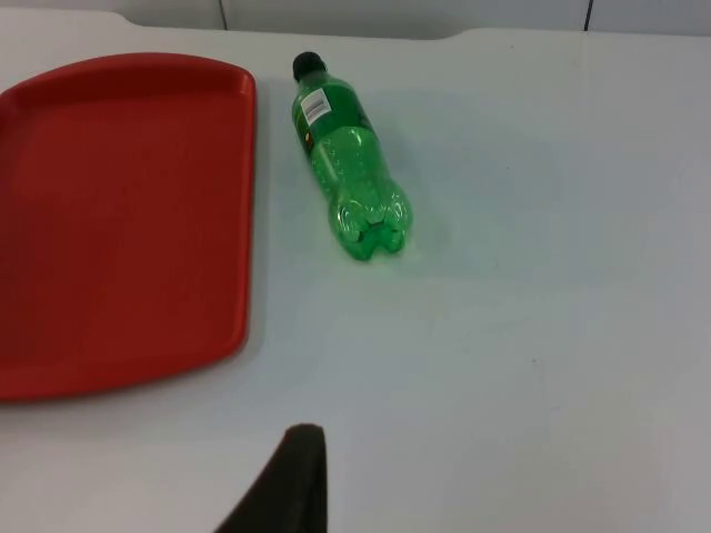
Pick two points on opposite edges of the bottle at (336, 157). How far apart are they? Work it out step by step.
Physical span ≈ 5.6 cm
Endpoints: (313, 169), (378, 138)
Span in the image = √((378 - 313)² + (169 - 138)²) = 72 px
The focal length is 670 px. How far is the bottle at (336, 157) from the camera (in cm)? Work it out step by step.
Distance from the camera = focal length · physical span / span in the image = 670 · 5.6 / 72 = 52.1 cm
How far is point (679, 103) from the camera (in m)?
0.62
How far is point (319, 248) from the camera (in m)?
0.53
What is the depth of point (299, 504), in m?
0.09
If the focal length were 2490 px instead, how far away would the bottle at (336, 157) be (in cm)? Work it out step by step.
Distance from the camera = focal length · physical span / span in the image = 2490 · 5.6 / 72 = 193.7 cm
